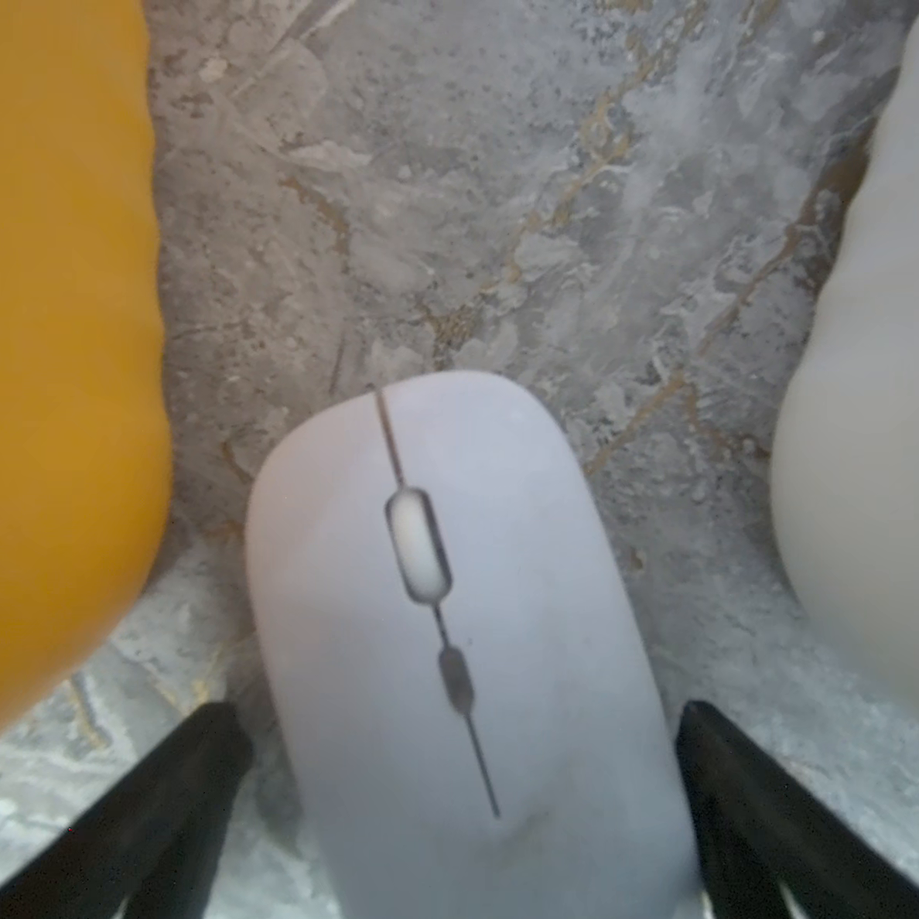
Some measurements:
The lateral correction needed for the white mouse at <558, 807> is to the right.
